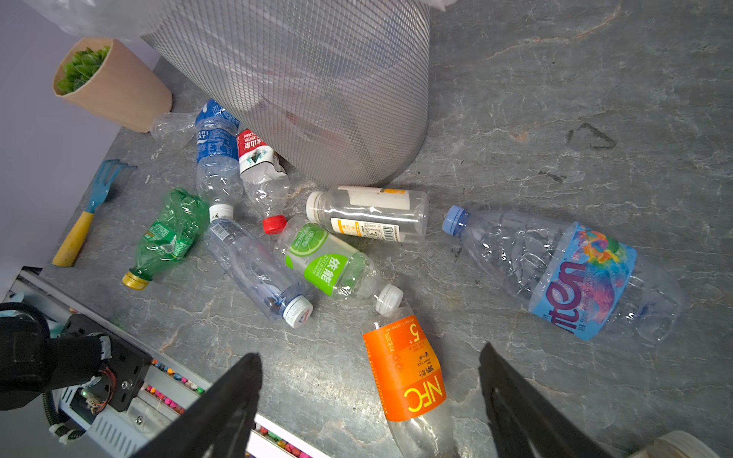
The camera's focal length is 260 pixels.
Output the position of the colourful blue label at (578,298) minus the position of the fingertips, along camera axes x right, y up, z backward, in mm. (185, -14, -133)
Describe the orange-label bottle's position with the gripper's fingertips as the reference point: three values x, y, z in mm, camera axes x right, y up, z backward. (34, -77, -146)
